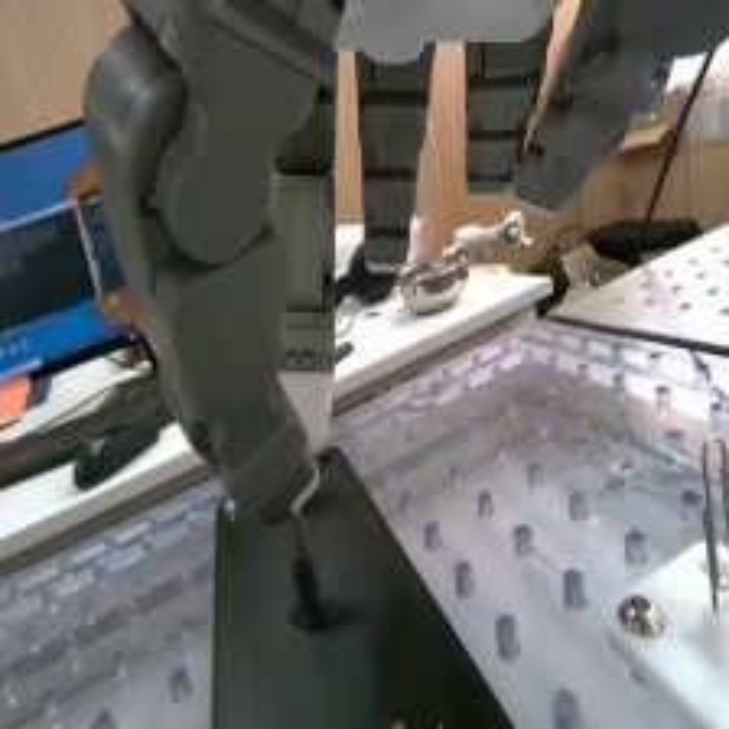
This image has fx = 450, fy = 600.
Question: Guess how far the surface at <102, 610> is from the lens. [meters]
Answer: 0.202m.

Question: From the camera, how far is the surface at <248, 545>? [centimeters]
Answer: 19.3cm.

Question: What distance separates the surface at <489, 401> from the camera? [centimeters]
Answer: 25.6cm.

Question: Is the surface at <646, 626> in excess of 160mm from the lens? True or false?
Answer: False.

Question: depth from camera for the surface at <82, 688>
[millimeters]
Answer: 166mm.

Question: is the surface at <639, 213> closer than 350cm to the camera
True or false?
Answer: True.

